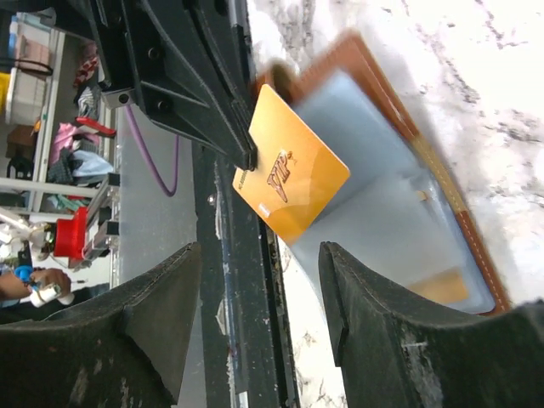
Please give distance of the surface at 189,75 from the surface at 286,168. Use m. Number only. 0.071
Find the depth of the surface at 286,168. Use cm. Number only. 15.7
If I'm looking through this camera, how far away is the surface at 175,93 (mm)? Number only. 180
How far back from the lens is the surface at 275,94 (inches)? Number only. 5.5
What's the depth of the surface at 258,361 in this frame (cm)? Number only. 29.2
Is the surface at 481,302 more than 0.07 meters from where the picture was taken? Yes
